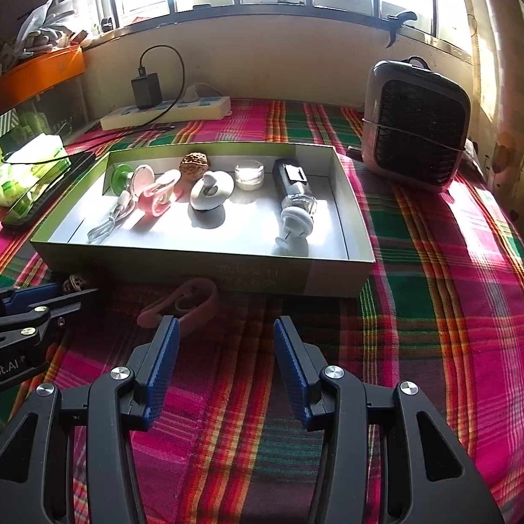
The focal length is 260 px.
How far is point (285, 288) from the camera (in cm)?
15.2
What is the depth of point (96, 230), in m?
0.203
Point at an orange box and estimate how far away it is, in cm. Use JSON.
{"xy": [43, 72], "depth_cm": 31.5}
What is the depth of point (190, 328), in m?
0.138
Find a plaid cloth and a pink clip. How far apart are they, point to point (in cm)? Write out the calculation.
Plaid cloth: at (443, 287), depth ≈ 14.5 cm
Pink clip: at (194, 300), depth ≈ 14.8 cm
Gap in the image plane ≈ 18.4 cm
Depth gap = 14.8 - 14.5 = 0.3 cm
Distance = sqrt(gap in the image plane^2 + depth gap^2) = sqrt(18.4^2 + 0.3^2) = 18.4 cm
